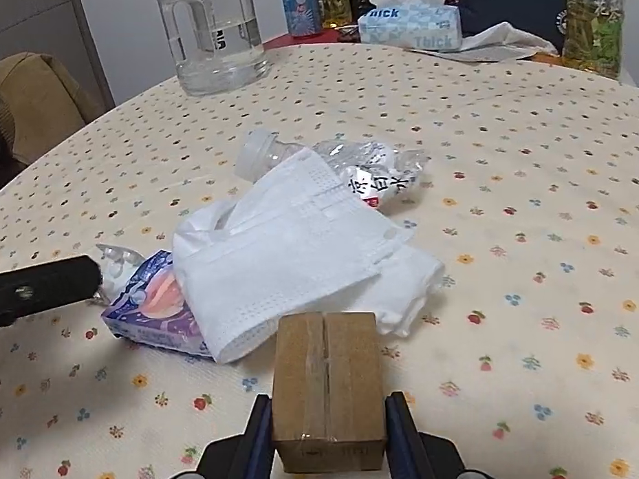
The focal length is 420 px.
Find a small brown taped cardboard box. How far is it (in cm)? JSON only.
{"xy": [328, 387], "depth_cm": 11.6}
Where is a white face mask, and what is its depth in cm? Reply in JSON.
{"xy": [289, 243], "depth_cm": 17.8}
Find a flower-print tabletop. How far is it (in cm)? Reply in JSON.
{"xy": [533, 251], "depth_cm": 20.4}
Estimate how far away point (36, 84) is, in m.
0.525
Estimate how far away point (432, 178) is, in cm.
26.1
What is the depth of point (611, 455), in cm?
12.3
